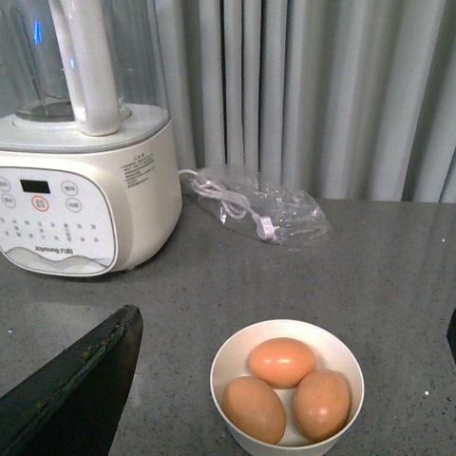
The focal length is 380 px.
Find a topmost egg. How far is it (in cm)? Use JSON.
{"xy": [281, 361], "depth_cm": 30.8}
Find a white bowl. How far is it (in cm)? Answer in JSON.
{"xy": [338, 354], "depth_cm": 31.6}
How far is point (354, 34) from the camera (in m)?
0.538
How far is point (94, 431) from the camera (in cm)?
8.0
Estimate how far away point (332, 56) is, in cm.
57.6
